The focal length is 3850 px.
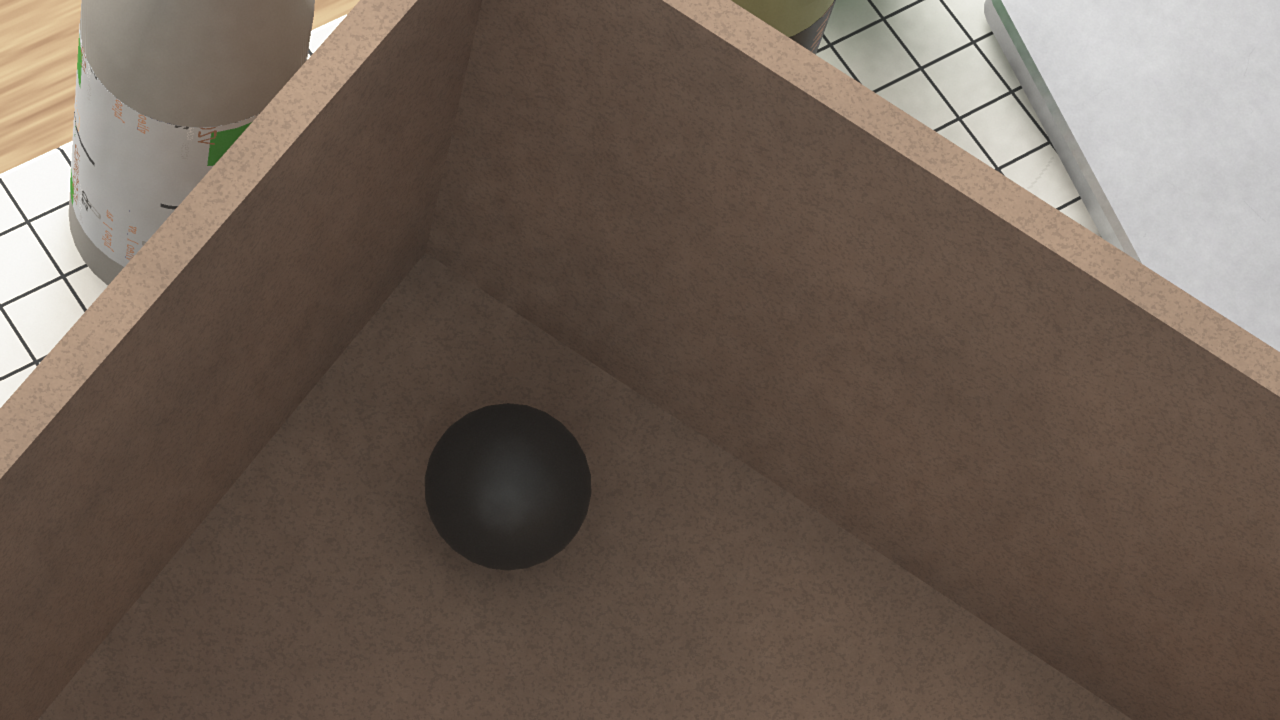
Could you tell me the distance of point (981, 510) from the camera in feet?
3.201

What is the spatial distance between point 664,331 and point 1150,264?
5.99 inches

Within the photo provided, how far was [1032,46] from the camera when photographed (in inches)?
43.14

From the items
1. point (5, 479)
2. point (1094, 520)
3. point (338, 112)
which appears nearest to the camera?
point (5, 479)

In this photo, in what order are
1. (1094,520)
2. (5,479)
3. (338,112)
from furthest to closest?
(1094,520), (338,112), (5,479)

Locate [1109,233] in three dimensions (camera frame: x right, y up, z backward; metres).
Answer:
(0.131, 0.035, -1.076)

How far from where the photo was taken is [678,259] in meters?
0.970

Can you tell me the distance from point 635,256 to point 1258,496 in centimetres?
17.6

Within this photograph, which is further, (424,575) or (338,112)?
(424,575)

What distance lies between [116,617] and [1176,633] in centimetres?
26.7

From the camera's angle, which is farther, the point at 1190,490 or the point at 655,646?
the point at 655,646

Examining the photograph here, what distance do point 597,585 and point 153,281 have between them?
20.8 cm

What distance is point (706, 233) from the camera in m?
0.954

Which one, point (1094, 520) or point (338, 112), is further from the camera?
point (1094, 520)

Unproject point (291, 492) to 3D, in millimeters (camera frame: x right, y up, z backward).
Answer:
(-91, -34, -1002)

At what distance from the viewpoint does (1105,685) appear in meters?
1.005

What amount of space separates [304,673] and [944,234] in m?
0.208

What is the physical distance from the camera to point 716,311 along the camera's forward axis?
0.978 meters

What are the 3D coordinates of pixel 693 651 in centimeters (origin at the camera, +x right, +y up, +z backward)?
(1.4, -7.6, -99.9)

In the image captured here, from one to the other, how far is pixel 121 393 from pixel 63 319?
17.2cm

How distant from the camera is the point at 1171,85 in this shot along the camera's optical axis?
1.097 m

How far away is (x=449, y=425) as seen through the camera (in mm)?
1018

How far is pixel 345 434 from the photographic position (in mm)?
1012
